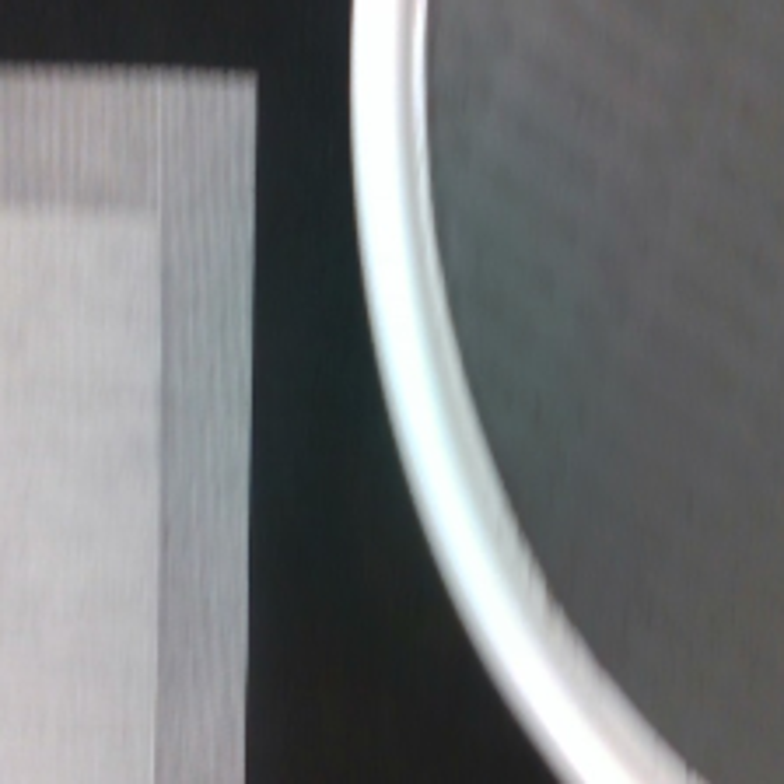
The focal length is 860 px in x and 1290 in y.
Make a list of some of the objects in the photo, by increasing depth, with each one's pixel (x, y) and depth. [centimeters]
1. round white-rimmed plate: [575, 715], 20.5 cm
2. white cloth: [127, 201], 38.8 cm

